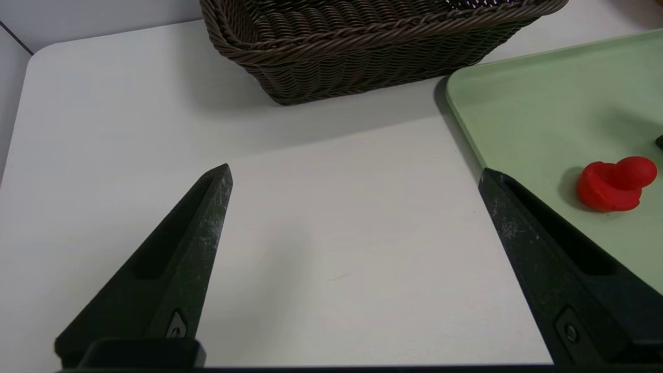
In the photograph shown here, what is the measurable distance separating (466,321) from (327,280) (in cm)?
10.7

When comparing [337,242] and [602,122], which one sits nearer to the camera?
[337,242]

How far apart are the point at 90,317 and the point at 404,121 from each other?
0.305 meters

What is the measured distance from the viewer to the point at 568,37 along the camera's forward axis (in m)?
0.385

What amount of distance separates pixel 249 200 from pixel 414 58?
19.7cm

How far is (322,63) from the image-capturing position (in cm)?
27.1

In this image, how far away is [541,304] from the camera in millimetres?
88

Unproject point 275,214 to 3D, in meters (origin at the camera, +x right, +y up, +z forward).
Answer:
(-0.047, -0.022, 0.285)

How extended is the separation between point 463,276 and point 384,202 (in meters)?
0.086

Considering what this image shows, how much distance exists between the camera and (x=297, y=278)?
10.24 inches

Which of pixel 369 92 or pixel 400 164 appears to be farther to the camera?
pixel 369 92

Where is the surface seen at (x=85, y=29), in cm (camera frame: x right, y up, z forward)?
(-28.4, 18.5, 38.2)

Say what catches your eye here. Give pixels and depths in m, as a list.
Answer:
- tray (544, 103): 0.336 m
- brown basket (362, 52): 0.264 m
- duck (613, 184): 0.267 m

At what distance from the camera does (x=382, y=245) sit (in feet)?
0.890

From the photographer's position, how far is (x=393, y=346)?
0.778 feet

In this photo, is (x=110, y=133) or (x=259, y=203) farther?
(x=110, y=133)

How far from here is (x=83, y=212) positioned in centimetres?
28.8

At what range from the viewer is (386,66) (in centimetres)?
30.9
